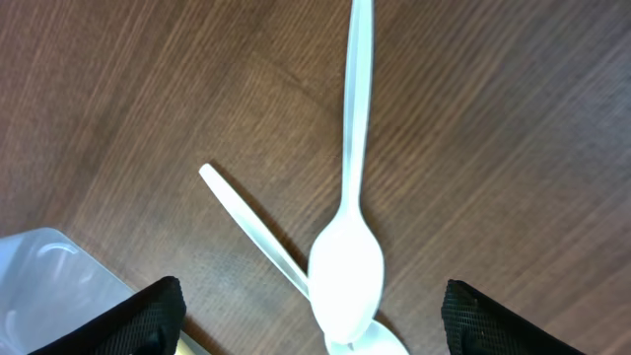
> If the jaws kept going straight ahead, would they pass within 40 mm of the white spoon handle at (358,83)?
no
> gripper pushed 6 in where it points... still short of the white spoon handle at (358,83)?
no
